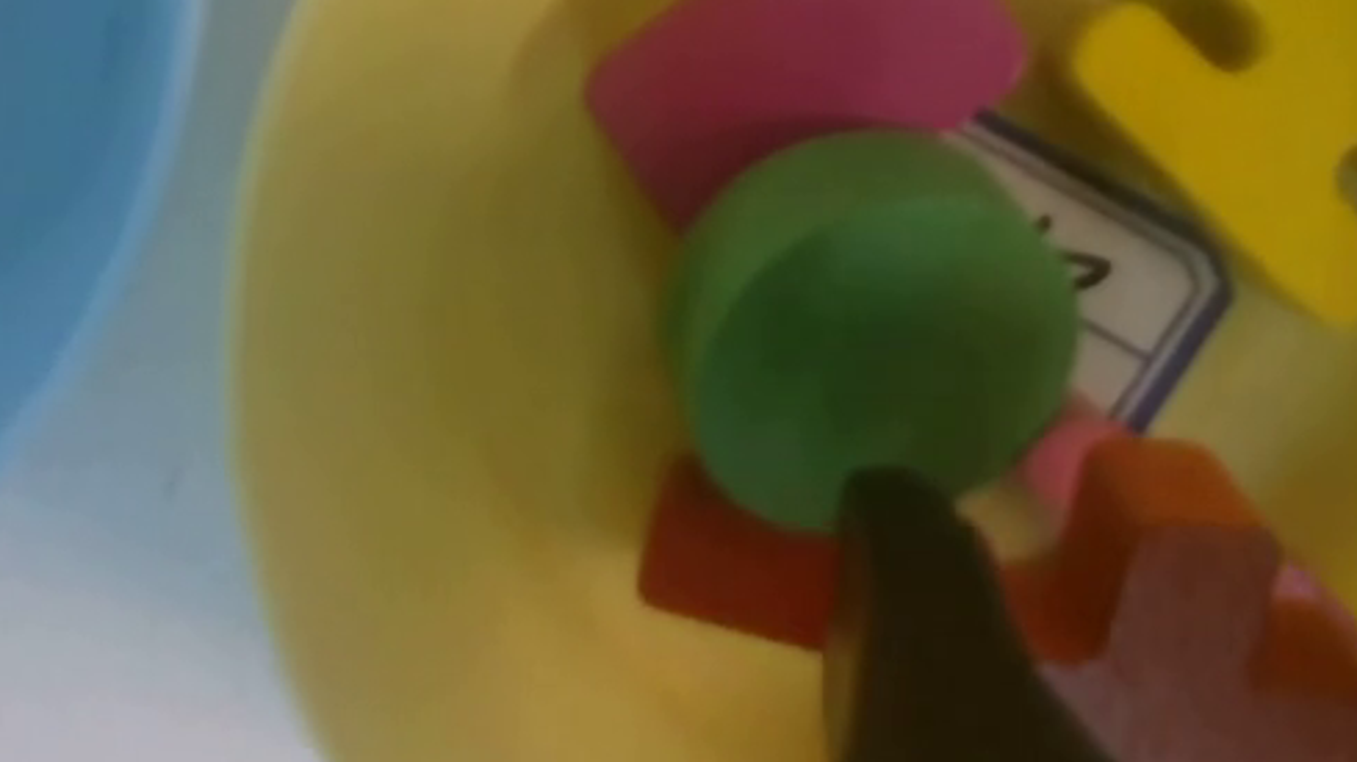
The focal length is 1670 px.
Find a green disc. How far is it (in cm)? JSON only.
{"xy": [876, 320], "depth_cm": 13.5}
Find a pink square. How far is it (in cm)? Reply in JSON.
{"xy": [823, 23], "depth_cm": 14.2}
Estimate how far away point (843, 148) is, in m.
0.140
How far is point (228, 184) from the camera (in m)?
0.165
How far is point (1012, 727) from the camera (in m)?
0.082
